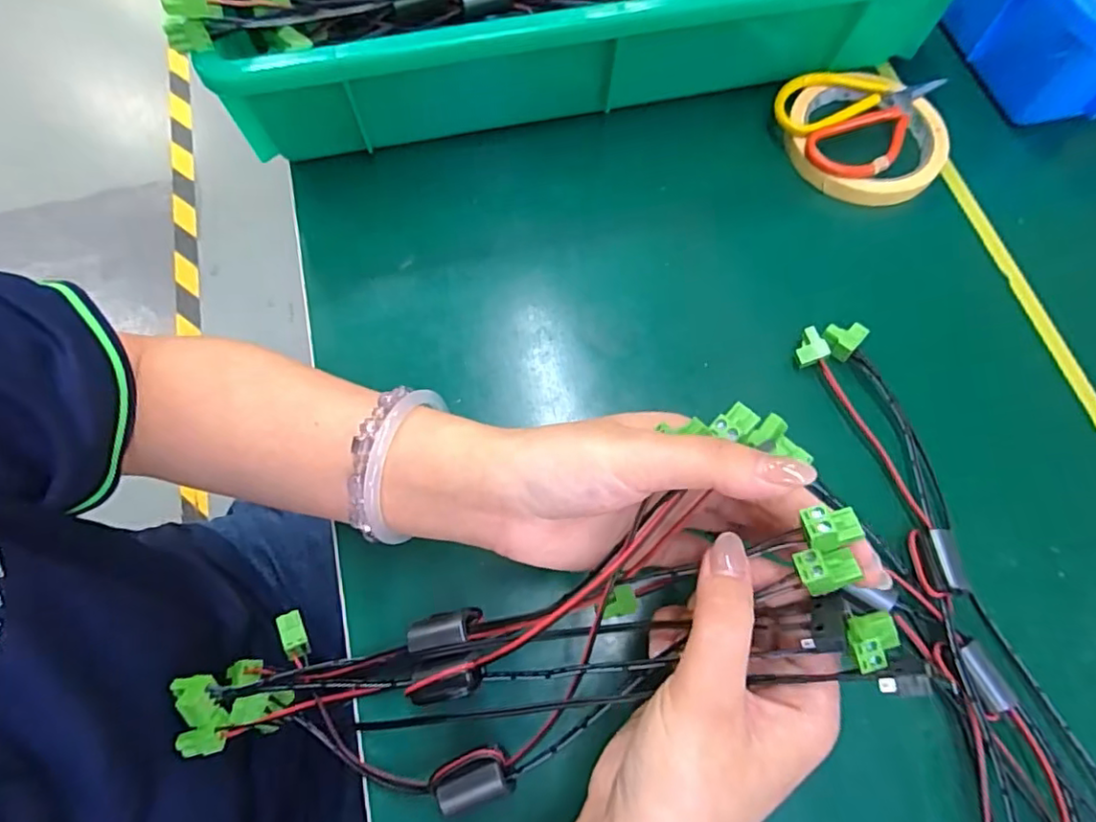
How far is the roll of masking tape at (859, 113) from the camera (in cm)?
36.9
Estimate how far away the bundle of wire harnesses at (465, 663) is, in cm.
24.5
